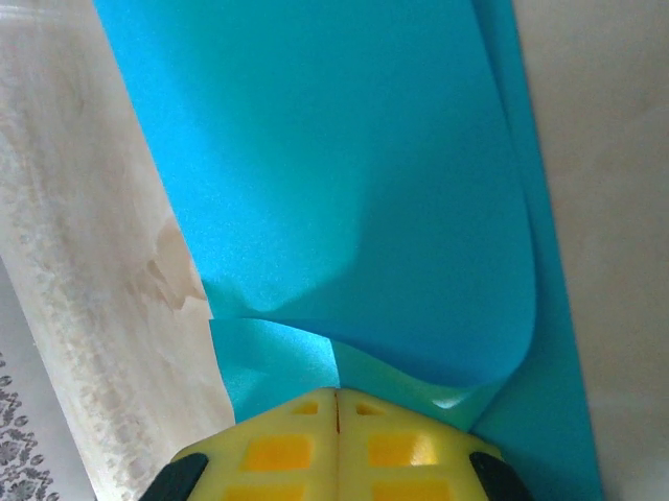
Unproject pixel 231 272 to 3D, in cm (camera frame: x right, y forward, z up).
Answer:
(-2.7, 10.9, -0.5)

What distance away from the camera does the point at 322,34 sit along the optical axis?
0.213 feet

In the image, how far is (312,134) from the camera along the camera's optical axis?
7.4 centimetres

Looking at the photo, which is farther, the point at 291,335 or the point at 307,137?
the point at 291,335

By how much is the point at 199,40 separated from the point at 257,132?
25 millimetres

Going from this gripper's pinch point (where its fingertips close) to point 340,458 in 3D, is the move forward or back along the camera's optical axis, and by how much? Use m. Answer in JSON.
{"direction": "back", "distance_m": 0.031}

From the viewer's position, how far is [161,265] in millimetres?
146

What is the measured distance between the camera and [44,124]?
0.663 feet

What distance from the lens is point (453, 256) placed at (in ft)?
0.202

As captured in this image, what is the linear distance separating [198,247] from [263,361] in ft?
0.124

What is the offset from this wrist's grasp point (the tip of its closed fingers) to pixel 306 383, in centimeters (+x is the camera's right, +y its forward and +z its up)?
(-0.7, 0.6, 0.4)

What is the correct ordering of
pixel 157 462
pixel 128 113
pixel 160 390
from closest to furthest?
pixel 128 113, pixel 160 390, pixel 157 462

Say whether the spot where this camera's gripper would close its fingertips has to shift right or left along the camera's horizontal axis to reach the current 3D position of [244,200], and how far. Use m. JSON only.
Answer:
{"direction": "left", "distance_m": 0.021}

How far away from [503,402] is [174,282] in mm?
115

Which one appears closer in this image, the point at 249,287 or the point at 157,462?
the point at 249,287

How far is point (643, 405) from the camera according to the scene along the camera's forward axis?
0.050m

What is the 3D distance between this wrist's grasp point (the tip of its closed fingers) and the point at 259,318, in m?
0.030

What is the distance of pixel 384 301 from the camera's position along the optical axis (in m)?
0.074

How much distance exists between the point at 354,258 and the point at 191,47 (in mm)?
60

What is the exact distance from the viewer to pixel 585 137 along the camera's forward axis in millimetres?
46

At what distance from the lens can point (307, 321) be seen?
0.301ft

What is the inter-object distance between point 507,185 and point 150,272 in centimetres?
14.0

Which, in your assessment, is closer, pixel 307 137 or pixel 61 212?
pixel 307 137

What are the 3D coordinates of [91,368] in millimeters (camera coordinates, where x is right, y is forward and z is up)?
(-182, 305, -85)

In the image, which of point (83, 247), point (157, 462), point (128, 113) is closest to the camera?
point (128, 113)

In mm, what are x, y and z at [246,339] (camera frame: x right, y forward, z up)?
(-25, 114, -24)

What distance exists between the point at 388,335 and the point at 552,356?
28 millimetres
